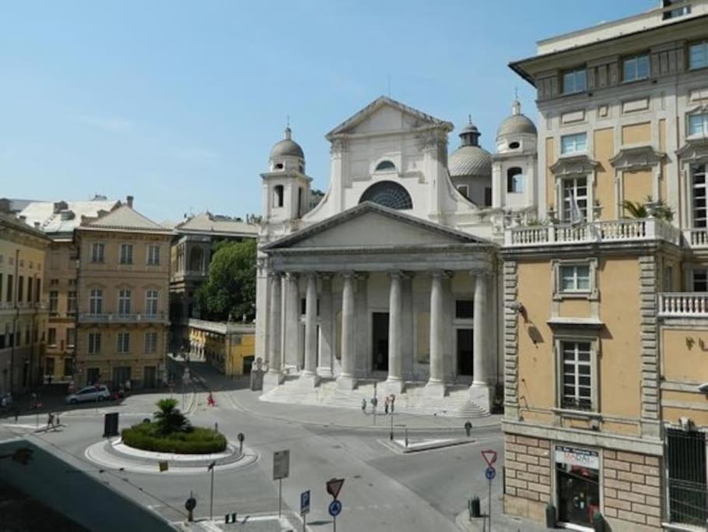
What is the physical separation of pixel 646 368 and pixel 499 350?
25833mm

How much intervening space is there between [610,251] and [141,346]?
40975mm

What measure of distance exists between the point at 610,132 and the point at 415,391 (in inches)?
973

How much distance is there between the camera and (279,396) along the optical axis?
4694 centimetres

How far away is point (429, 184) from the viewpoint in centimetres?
4884

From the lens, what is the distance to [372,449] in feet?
103

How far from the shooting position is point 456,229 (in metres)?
46.1

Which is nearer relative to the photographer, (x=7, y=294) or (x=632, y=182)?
(x=632, y=182)

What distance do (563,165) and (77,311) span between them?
3904 centimetres

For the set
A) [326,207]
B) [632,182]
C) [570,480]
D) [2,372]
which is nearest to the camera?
[570,480]

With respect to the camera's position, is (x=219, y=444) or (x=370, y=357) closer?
(x=219, y=444)

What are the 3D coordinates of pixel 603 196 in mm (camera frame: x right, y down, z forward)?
(10429, -2896, 25562)

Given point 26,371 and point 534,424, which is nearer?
point 534,424

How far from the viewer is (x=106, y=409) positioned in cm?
4166

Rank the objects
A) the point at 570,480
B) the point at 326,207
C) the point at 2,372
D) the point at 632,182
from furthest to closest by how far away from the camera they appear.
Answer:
the point at 326,207 > the point at 2,372 > the point at 632,182 > the point at 570,480

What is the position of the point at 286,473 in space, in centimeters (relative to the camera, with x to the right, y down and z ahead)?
(-210, 649, 1909)

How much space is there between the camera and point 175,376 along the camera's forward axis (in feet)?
190

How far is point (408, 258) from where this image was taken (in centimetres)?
4522

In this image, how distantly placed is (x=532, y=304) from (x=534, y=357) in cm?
185

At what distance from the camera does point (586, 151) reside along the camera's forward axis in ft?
84.8

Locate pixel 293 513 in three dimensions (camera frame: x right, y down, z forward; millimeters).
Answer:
(-2107, 8646, 21359)

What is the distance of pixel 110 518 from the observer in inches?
448

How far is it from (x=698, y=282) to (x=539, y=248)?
6765 mm
